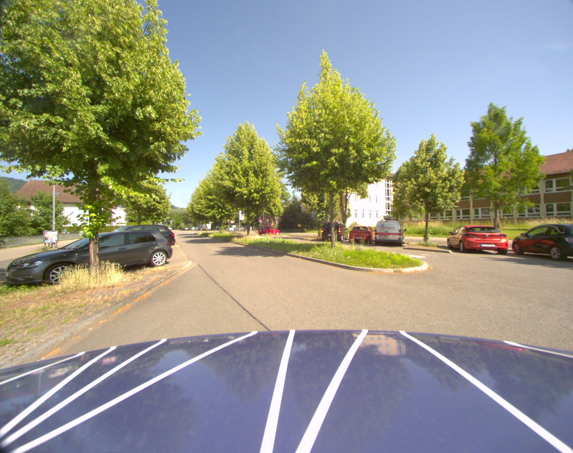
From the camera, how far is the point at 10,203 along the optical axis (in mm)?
17365

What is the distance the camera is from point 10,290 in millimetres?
6267

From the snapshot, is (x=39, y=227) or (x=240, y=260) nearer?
(x=240, y=260)

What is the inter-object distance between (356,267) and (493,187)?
947 inches

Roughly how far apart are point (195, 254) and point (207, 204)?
1537 centimetres

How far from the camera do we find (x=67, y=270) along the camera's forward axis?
6392 millimetres

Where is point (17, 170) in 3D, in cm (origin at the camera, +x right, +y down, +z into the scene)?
(-551, -115, 456)

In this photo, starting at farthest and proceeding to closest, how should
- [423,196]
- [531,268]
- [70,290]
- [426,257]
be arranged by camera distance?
[423,196] > [426,257] > [531,268] > [70,290]

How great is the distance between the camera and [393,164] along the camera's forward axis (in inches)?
315

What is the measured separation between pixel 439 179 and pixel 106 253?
1569 centimetres

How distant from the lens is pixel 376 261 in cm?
723

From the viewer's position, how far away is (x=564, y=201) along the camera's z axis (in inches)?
1164

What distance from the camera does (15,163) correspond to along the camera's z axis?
4.46 metres

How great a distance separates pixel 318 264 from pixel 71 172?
7044 mm

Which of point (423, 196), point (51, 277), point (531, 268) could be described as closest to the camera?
point (51, 277)

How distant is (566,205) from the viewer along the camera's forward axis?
3154cm

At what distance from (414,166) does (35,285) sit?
55.1 ft

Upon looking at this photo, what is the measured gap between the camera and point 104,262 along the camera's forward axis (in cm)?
703

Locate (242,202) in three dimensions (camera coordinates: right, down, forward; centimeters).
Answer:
(-359, -200, 1780)

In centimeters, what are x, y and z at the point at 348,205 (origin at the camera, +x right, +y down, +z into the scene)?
(1268, -423, 4355)

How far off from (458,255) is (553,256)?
3.00 metres

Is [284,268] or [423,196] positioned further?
[423,196]
